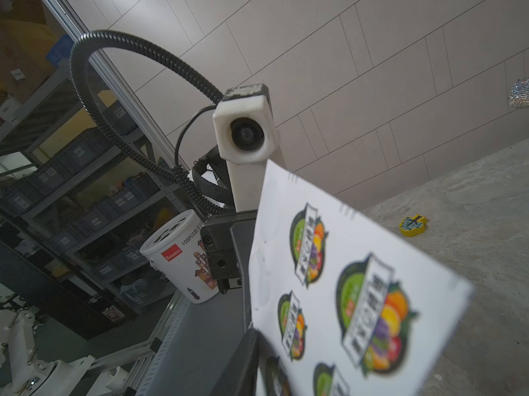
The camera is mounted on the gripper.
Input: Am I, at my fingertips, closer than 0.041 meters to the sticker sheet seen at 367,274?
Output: No.
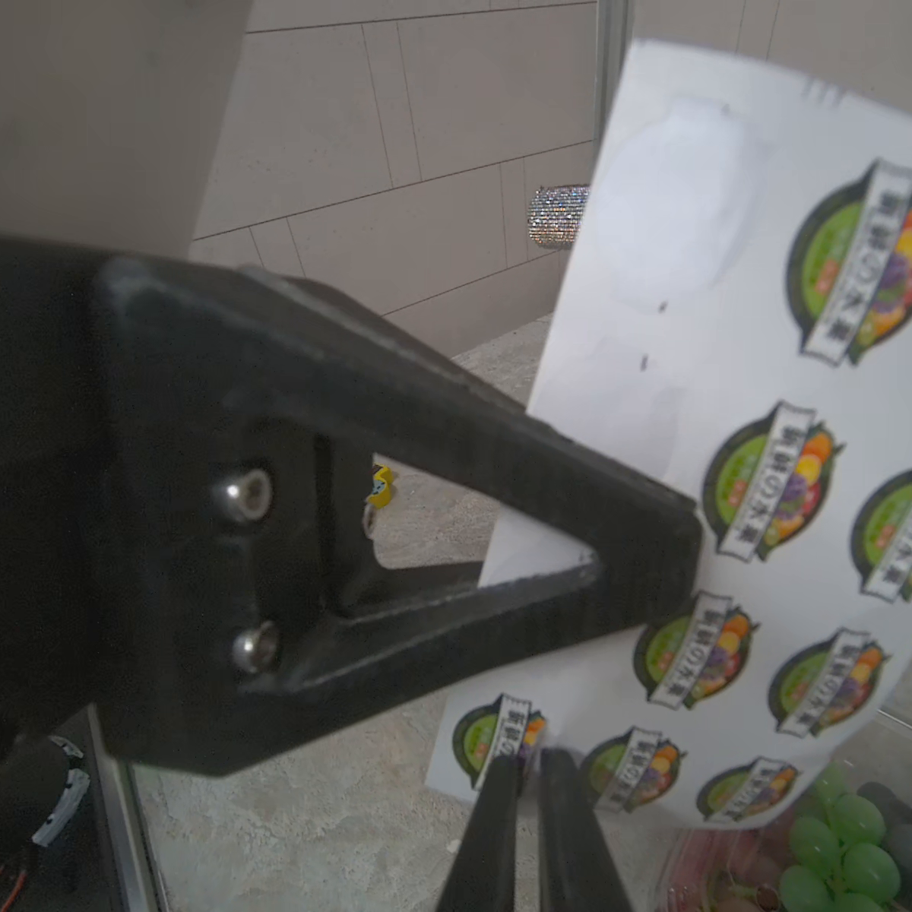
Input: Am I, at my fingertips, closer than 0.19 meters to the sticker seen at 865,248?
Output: Yes.
